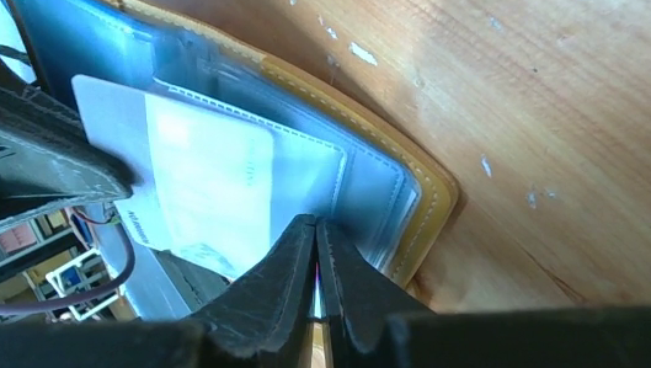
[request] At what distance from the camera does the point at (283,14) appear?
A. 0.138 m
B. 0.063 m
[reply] A. 0.138 m
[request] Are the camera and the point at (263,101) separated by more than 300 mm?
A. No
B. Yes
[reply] A. No
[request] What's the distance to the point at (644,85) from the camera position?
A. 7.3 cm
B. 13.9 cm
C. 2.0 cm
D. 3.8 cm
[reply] A. 7.3 cm
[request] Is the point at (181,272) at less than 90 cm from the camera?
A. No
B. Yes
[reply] B. Yes
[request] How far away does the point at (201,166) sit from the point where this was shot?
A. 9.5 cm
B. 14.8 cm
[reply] B. 14.8 cm
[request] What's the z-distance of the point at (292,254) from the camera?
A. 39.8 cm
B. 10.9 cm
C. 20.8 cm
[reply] B. 10.9 cm
